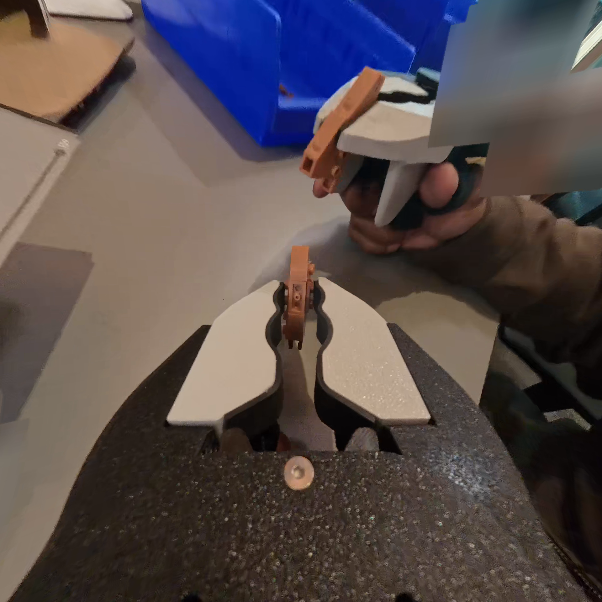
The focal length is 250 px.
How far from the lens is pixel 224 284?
0.586 feet

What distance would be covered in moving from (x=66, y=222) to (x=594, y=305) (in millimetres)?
458

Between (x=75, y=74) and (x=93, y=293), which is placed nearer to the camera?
(x=93, y=293)

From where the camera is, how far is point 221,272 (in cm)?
18.2

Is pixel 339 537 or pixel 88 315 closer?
pixel 339 537

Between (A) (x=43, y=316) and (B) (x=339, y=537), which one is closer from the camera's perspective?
(B) (x=339, y=537)

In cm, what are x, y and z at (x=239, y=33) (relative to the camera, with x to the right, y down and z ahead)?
(-5.3, -23.3, 22.0)

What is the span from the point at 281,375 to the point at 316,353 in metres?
0.10

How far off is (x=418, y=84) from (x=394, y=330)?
0.16m

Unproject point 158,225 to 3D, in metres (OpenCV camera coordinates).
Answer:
(-0.104, -0.055, 0.184)

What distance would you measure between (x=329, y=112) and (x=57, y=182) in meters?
0.19

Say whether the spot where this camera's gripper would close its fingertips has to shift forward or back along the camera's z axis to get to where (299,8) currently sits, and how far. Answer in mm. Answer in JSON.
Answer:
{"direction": "forward", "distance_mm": 223}

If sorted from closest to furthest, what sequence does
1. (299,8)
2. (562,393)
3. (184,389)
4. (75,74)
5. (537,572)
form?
(537,572)
(184,389)
(75,74)
(299,8)
(562,393)

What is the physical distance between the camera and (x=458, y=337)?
0.766 feet

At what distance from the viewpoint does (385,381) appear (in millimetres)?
73

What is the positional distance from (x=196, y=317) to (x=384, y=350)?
0.12 m

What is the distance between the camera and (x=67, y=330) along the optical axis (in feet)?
0.44

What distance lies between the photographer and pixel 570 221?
24.5cm

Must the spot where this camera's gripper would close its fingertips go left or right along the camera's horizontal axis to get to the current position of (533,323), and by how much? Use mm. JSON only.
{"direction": "right", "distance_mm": 261}

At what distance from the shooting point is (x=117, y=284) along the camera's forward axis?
0.504 ft

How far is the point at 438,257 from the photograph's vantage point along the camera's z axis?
246 millimetres

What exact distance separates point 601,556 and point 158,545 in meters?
0.31

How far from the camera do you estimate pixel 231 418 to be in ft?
0.21

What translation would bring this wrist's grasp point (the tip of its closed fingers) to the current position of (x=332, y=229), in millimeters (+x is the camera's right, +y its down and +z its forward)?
(32, -61, 105)

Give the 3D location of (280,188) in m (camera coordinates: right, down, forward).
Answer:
(-0.021, -0.113, 0.252)

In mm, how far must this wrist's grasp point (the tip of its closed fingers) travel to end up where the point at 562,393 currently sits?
518

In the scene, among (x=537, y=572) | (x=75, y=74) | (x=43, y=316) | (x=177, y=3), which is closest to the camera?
(x=537, y=572)
